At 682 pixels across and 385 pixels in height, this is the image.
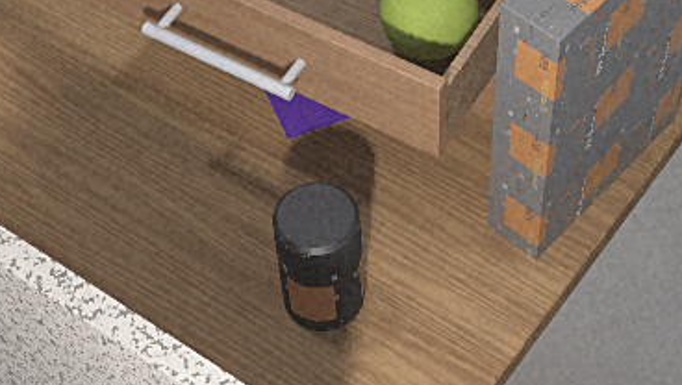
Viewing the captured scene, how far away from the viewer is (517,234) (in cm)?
128.7

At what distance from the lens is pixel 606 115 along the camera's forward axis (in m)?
1.224

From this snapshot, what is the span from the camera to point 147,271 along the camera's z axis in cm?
130.6

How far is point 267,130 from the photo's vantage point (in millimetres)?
1382
